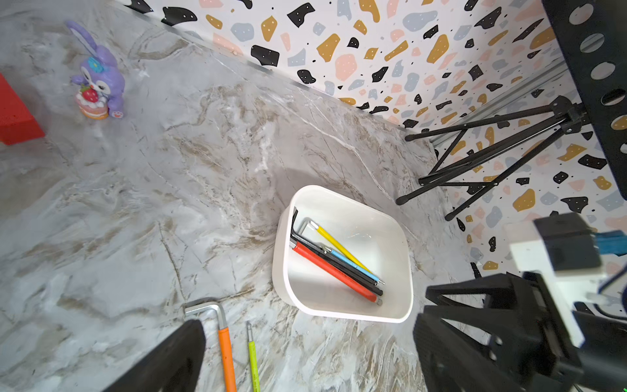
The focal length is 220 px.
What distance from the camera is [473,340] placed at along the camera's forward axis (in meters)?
0.207

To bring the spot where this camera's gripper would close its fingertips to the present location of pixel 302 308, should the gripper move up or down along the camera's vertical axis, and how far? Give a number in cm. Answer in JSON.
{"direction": "down", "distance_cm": 6.0}

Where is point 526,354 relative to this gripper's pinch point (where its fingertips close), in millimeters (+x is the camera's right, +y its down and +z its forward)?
(175, 63, 81)

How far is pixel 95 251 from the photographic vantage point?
219 millimetres

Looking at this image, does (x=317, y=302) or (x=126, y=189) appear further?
(x=317, y=302)

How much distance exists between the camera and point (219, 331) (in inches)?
9.82

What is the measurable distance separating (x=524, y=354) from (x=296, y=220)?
277 millimetres

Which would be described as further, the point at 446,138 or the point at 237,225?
the point at 446,138

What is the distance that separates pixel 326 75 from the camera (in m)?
0.493

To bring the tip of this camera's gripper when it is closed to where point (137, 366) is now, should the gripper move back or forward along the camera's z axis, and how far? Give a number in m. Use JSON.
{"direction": "back", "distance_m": 0.027}

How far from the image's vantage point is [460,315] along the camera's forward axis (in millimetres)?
218

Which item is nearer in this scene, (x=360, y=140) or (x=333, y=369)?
(x=333, y=369)

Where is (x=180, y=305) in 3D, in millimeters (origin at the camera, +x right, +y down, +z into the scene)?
(-142, 104, 242)

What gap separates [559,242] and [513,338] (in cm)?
8.2

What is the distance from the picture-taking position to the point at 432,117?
696mm

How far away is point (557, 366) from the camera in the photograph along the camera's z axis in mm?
163

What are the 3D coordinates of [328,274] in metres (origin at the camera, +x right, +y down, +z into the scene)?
(0.030, 0.107, 0.357)

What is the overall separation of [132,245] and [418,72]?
0.633 m

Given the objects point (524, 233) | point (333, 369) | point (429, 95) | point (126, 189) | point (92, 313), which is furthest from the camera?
point (429, 95)

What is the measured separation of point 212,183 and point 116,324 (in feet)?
0.560

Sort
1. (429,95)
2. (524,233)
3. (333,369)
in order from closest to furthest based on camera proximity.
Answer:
(524,233) < (333,369) < (429,95)

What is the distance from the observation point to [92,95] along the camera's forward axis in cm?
23.3

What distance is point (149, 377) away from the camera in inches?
2.52

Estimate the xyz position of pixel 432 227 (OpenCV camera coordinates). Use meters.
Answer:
(0.329, 0.059, 0.589)

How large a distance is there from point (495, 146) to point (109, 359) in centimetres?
68.6

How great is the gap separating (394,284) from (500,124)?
624 mm

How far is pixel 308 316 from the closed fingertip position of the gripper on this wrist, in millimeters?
247
